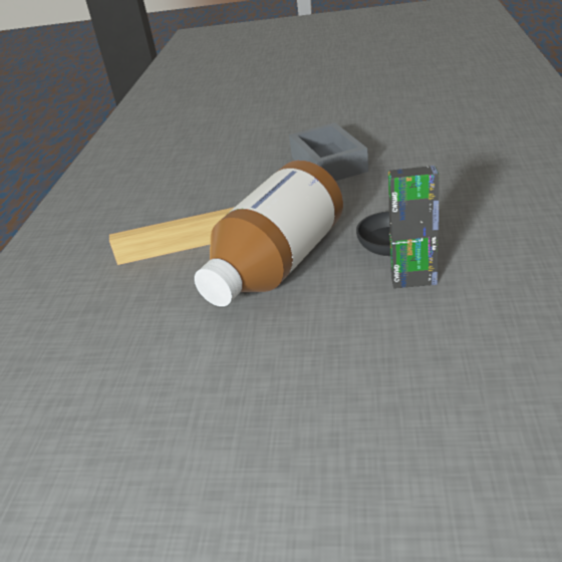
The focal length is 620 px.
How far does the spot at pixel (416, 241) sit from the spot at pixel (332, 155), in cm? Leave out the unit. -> 19
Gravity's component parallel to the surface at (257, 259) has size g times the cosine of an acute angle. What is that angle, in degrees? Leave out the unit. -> 22
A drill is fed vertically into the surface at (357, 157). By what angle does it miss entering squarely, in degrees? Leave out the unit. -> 89
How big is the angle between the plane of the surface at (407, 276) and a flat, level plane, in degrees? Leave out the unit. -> 90
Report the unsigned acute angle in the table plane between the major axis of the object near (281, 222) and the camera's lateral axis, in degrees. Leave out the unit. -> 59
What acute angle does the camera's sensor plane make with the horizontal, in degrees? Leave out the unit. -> 54
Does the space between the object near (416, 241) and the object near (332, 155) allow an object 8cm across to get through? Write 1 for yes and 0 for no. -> 1
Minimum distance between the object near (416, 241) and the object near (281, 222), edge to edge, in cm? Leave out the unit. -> 6
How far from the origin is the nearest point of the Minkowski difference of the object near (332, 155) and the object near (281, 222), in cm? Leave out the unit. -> 7
